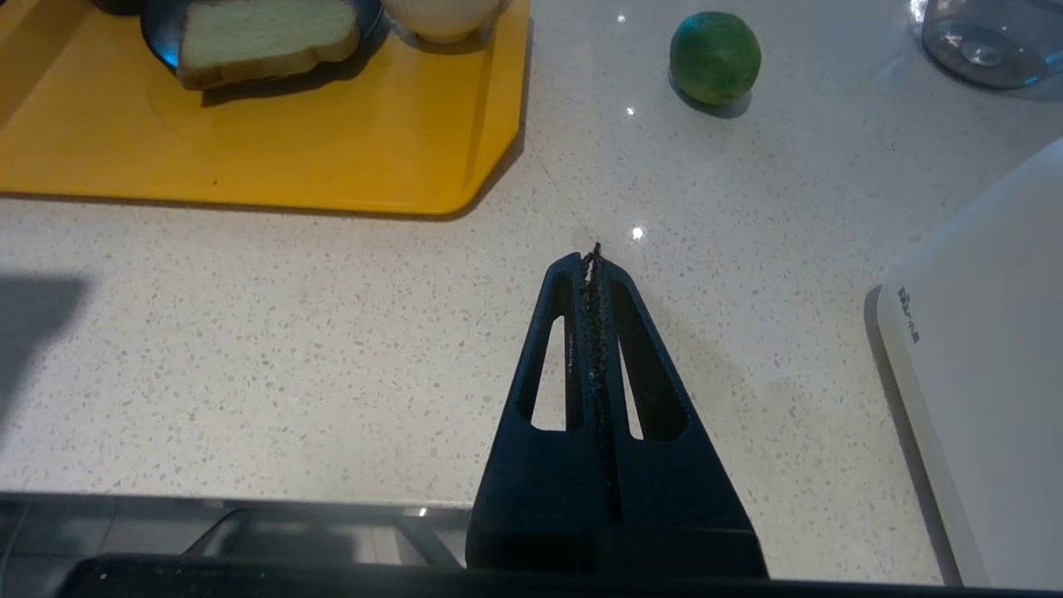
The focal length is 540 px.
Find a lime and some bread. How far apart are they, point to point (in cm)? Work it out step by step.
Lime: at (714, 56), depth ~ 40.7 cm
Bread: at (249, 38), depth ~ 41.9 cm
Offset across the image ~ 36.4 cm
Depth offset = 41.9 - 40.7 = 1.2 cm
Distance = sqrt(offset across the image**2 + depth offset**2) = sqrt(36.4**2 + 1.2**2) = 36.4 cm
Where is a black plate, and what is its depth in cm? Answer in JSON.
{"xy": [168, 26], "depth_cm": 44.6}
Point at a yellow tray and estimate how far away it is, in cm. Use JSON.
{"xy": [385, 142], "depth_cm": 41.4}
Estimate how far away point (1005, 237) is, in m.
0.246
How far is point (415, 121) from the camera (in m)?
0.425
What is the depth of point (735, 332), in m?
0.347
